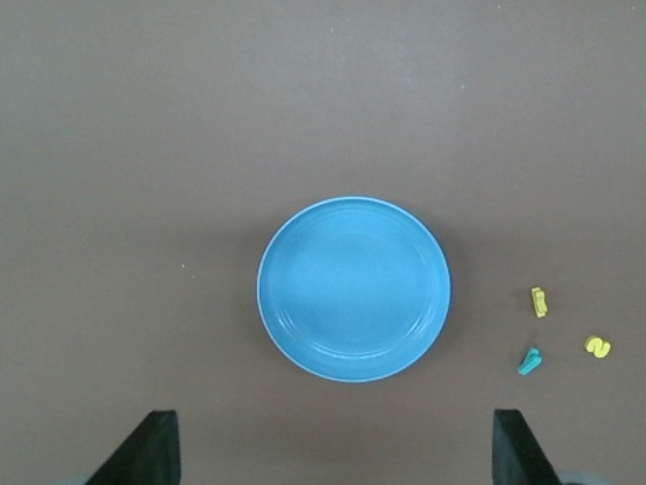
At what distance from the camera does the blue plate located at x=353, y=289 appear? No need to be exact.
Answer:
about 22in
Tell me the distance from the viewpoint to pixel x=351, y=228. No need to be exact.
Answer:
about 22in
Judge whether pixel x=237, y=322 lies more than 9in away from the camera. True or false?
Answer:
true
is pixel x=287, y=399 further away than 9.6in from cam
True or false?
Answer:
true
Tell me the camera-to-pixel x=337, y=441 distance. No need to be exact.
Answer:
about 24in
